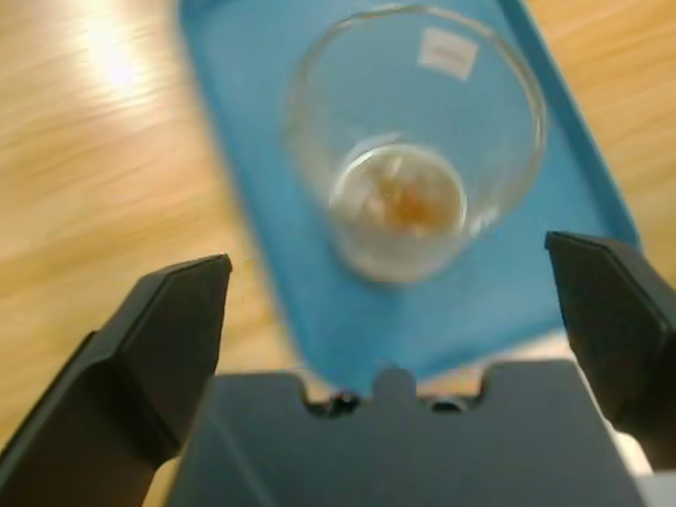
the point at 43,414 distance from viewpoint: 0.065 meters
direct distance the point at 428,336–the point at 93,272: 0.156 meters
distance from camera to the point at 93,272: 0.199 meters
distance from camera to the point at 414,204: 0.192 meters
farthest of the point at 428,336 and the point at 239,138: the point at 239,138
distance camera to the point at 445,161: 0.201 meters
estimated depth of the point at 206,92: 0.213 meters
